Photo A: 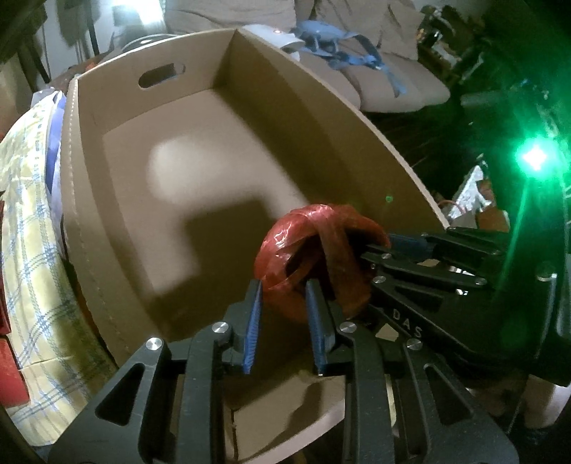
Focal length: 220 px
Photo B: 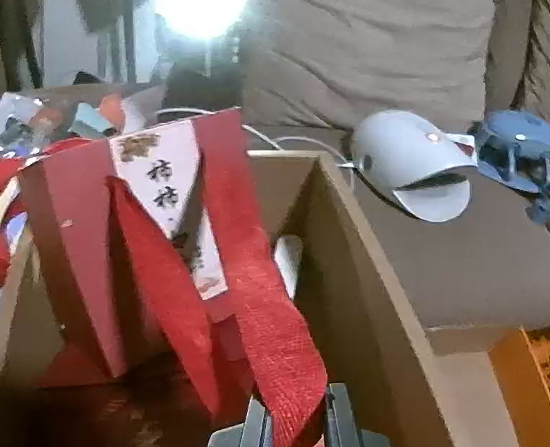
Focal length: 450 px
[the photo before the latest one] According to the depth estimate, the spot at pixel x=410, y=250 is 5.1 inches from the camera.
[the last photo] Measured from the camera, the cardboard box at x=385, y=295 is 9.8 inches away.
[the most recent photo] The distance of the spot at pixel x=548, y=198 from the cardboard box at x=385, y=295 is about 27.0 inches.
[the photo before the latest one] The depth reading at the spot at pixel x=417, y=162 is 43.0 inches.
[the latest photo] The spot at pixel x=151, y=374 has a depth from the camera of 9.3 inches.
